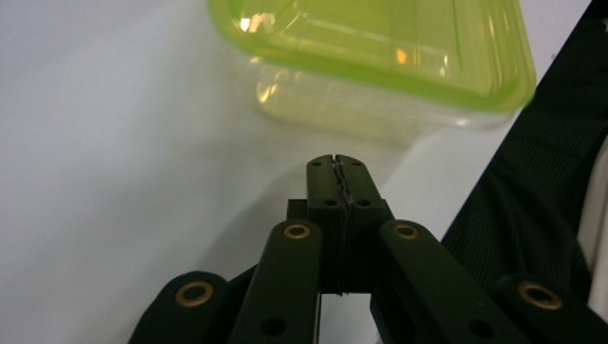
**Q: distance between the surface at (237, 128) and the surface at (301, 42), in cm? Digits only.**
6.2

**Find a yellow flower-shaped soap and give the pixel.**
Not in frame

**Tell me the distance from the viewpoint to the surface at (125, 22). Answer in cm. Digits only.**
14.4

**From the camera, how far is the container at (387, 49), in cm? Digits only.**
17.2

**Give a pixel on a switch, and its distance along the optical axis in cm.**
Switch not visible

